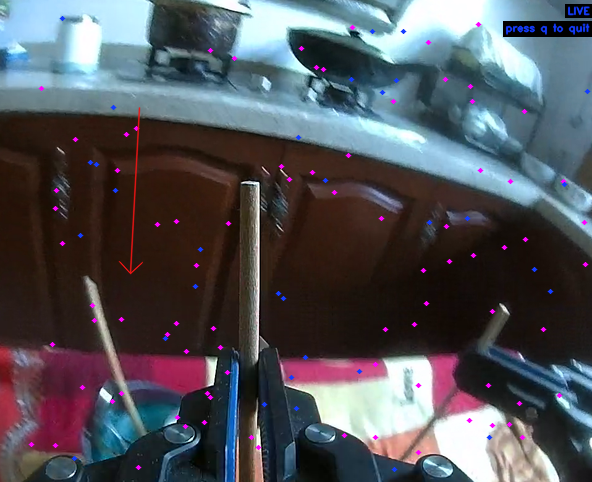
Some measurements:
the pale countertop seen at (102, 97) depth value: 56 centimetres
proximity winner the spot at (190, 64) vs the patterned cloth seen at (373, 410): the patterned cloth seen at (373, 410)
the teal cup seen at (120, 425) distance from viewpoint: 27 centimetres
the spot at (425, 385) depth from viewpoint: 53 centimetres
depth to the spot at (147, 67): 81 centimetres
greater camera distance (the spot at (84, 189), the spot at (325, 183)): the spot at (325, 183)
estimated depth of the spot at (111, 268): 76 centimetres
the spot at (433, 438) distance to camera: 49 centimetres
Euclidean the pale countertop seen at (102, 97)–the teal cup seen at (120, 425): 53 centimetres
